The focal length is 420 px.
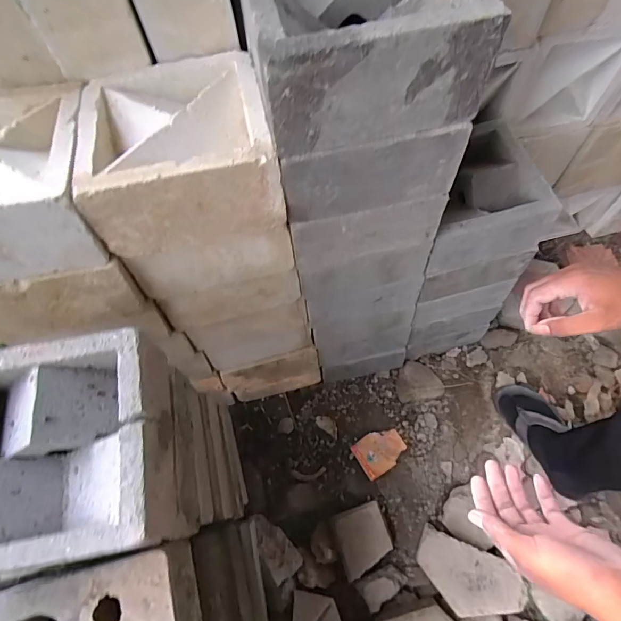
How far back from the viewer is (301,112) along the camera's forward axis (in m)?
0.364

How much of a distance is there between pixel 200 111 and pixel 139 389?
303 millimetres

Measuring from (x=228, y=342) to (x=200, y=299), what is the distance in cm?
16.6

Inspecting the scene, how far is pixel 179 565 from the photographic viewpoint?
1.450 ft

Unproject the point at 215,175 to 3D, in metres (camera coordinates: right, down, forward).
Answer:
(-0.091, -0.130, 0.403)

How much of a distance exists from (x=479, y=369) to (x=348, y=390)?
332mm

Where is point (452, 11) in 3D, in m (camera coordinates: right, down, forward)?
(0.115, -0.243, 0.341)

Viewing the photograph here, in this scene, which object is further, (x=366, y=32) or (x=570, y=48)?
(x=570, y=48)

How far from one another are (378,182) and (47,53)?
1.268 ft

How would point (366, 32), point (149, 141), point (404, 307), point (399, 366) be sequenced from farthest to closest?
point (399, 366) > point (404, 307) > point (149, 141) > point (366, 32)

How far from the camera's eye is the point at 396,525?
876 millimetres

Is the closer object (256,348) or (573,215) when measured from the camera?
(256,348)

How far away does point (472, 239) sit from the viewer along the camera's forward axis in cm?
63.2

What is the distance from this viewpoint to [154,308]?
579 mm

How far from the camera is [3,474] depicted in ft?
1.316

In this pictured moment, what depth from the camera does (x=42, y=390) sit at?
0.407 meters

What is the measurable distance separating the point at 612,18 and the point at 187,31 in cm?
64.0

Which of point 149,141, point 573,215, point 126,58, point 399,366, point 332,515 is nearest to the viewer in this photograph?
point 149,141

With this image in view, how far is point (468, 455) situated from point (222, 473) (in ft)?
1.848

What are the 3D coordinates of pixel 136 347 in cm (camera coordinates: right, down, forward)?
(-17.5, 3.8, 41.8)

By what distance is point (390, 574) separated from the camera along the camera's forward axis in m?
0.819

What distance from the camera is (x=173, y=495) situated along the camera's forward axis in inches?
17.55
